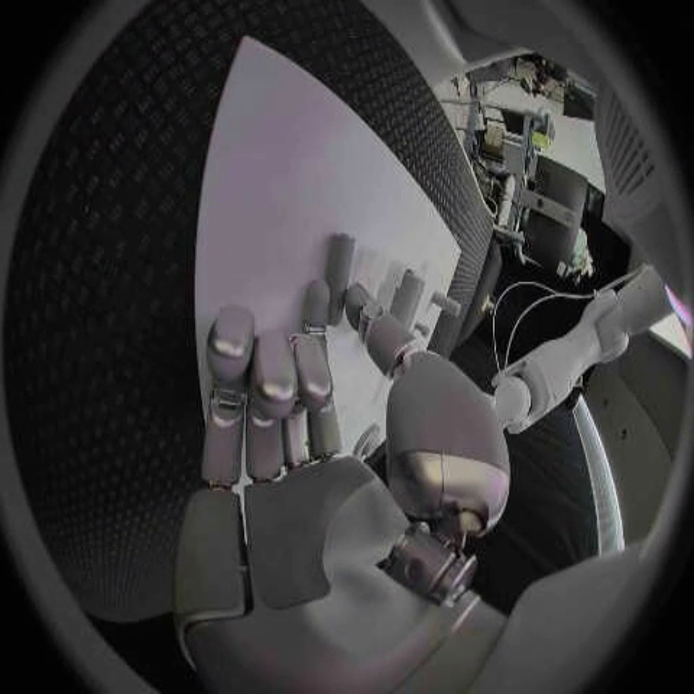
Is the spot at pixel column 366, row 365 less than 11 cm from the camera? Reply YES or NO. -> NO
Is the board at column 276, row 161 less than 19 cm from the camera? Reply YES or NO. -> YES
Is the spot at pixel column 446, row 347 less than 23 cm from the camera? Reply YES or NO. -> NO
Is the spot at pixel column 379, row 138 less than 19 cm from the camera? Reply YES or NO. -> YES
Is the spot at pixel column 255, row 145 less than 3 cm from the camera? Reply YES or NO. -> NO
